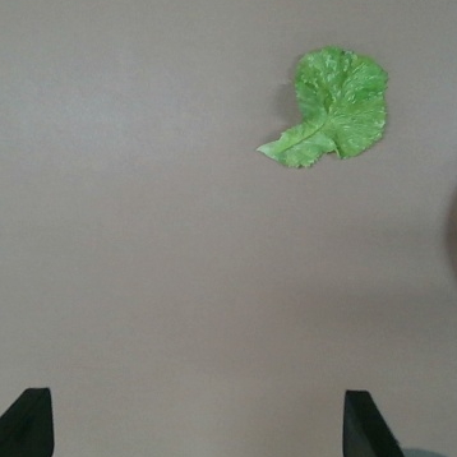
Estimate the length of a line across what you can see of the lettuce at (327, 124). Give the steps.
True size: about 14.1 cm
Edges: (309, 165), (361, 55)
Size in pixels = sqrt((361 - 309)^2 + (165 - 55)^2) = 122 px
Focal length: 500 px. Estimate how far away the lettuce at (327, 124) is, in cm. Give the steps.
Depth = focal length * true size / size in pixels = 500 * 14.1 / 122 = 57.8 cm
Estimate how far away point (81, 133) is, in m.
0.62
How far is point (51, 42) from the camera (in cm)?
60.6
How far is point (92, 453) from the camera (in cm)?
67.3
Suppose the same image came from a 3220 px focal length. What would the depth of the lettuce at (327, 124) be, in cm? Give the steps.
Depth = focal length * true size / size in pixels = 3220 * 14.1 / 122 = 372.1 cm
